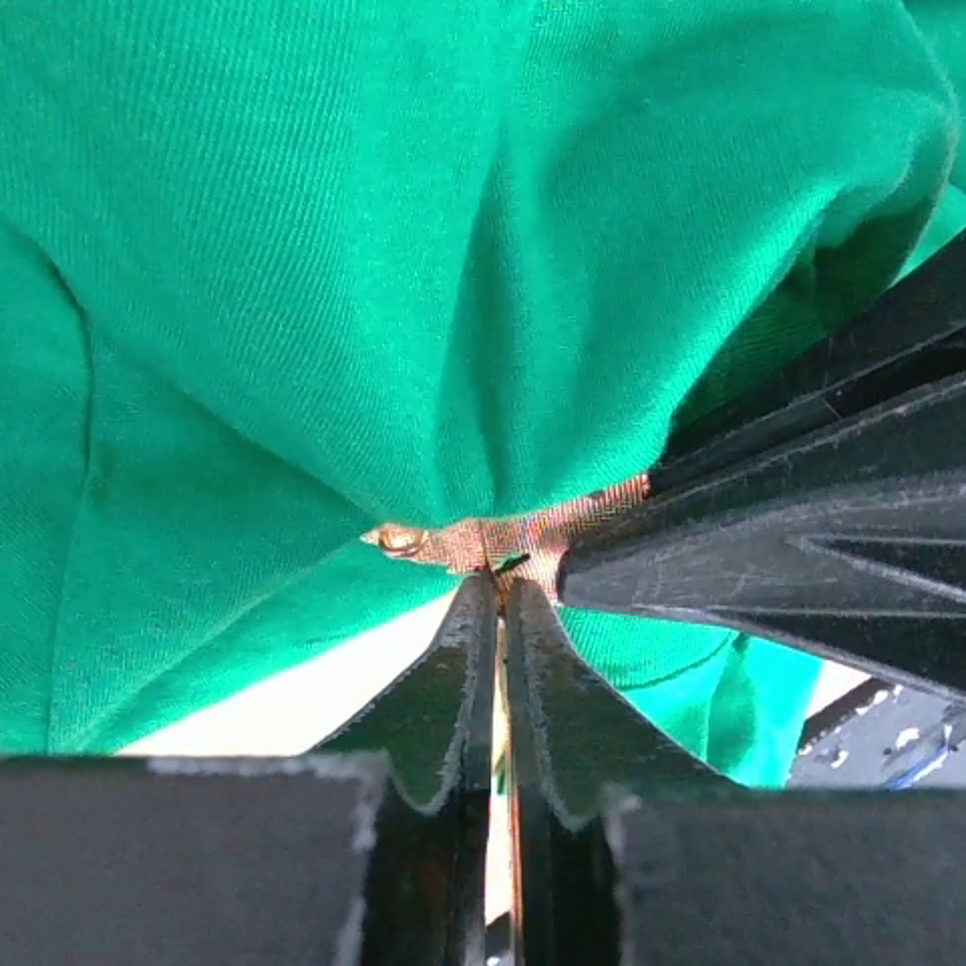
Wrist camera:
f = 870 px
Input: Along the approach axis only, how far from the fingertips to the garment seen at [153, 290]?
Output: 8mm
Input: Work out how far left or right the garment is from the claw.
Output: 44mm left
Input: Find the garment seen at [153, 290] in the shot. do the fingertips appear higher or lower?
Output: lower
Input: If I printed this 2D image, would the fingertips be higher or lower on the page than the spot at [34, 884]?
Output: higher
